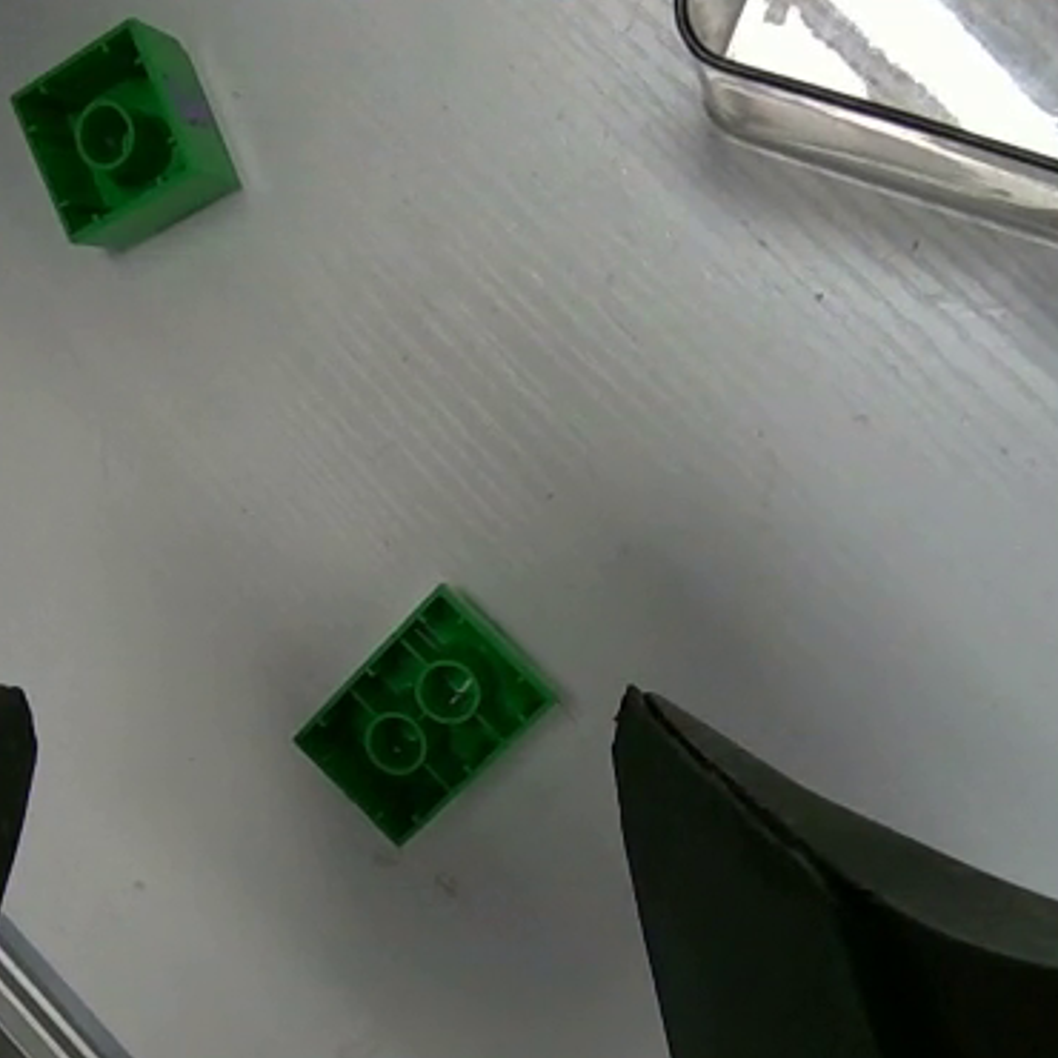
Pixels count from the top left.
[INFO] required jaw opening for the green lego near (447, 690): 1.2 inches
